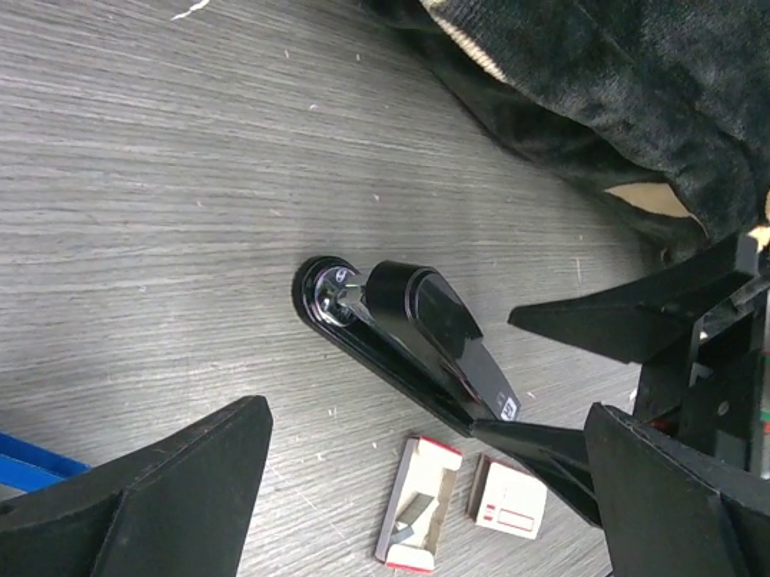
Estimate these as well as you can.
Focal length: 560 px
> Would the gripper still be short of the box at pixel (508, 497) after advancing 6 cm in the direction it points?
Yes.
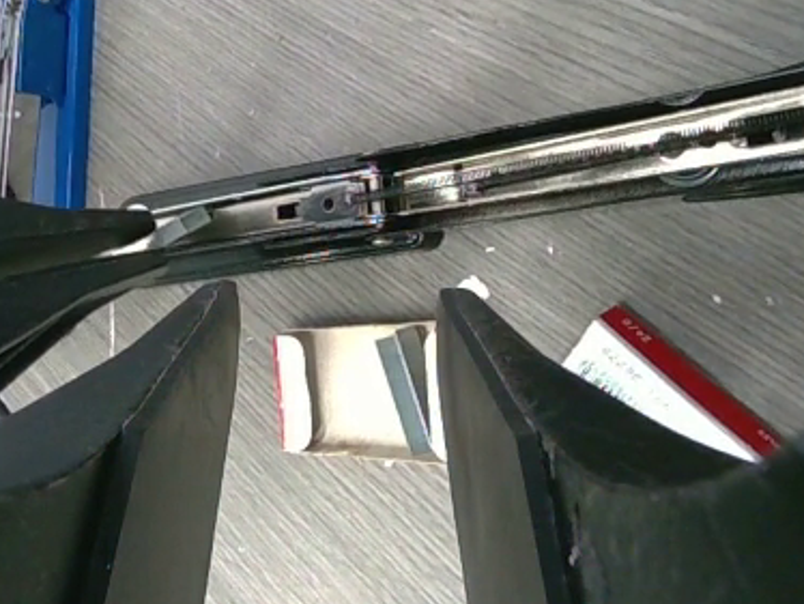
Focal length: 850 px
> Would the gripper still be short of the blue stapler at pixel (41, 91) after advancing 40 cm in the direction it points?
No.
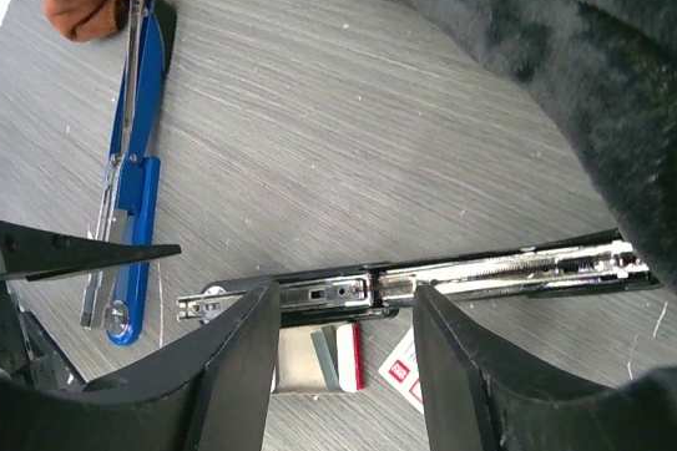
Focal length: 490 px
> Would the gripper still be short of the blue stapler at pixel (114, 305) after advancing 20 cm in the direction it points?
No.
